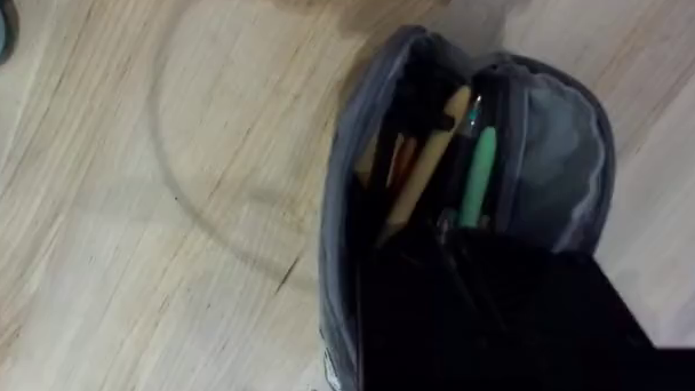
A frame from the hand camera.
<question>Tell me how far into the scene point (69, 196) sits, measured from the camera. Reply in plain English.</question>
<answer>I'd estimate 26.0 cm.</answer>
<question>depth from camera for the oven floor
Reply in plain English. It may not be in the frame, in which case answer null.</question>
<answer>null</answer>
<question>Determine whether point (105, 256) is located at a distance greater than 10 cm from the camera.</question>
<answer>yes</answer>
